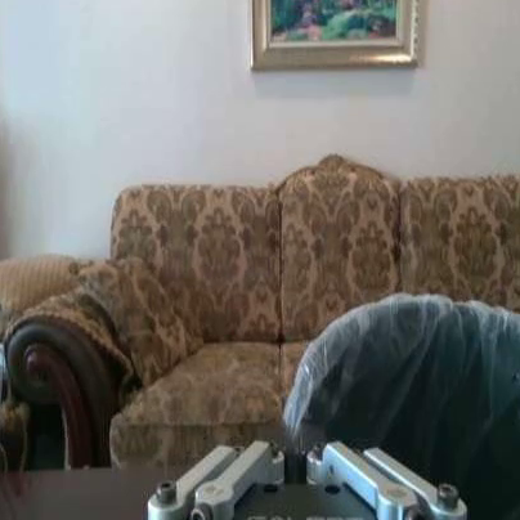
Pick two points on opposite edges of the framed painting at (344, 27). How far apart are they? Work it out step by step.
Real span ≈ 78.4 cm
Endpoints: (252, 27), (417, 27)
Span in pixels = 417 - 252 = 165 px
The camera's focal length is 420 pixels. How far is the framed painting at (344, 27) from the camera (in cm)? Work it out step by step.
Distance from the camera = focal length · real span / span in pixels = 420 · 78.4 / 165 = 199.6 cm
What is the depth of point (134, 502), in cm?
76.3
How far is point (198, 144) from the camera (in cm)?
207.4
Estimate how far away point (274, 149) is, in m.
2.075
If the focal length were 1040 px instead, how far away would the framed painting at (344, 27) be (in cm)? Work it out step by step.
Distance from the camera = focal length · real span / span in pixels = 1040 · 78.4 / 165 = 494.2 cm
